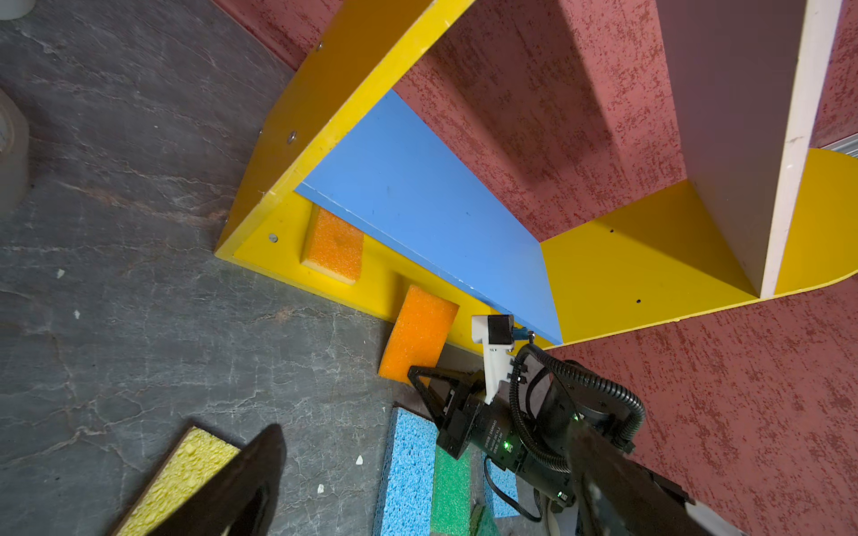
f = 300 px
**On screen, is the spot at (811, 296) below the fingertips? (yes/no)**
No

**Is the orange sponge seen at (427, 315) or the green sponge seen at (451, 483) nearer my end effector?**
orange sponge

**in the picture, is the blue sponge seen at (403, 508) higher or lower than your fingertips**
Lower

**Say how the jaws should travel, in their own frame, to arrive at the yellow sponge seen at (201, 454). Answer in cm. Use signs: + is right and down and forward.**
-16.4, 12.8, 8.1

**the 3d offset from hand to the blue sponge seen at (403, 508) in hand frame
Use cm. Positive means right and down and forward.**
-2.2, 28.6, 12.5

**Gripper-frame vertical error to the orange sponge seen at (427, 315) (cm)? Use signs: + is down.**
14.6

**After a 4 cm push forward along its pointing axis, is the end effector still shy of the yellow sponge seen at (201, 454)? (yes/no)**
Yes

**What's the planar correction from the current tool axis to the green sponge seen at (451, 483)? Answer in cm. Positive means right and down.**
3.6, 32.5

